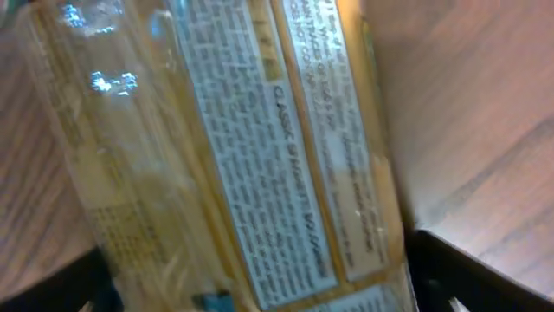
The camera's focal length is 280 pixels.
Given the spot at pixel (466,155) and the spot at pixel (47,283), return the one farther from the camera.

spot at pixel (466,155)

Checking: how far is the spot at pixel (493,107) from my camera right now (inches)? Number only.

3.4

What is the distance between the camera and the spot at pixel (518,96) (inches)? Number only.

3.4

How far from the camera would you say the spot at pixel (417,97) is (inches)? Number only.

3.4

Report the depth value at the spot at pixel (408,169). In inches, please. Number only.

3.6

